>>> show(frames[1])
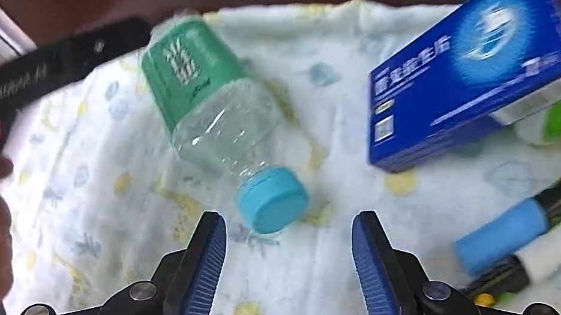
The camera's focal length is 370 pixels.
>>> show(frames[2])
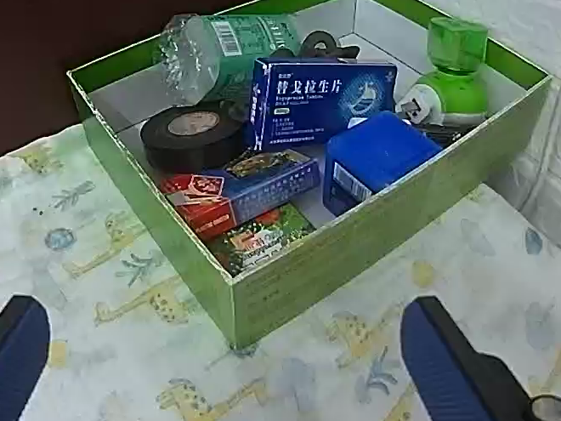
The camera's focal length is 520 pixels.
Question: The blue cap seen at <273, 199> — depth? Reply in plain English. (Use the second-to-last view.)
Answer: Looking through the camera, the blue cap seen at <273, 199> is about 14.8 centimetres away.

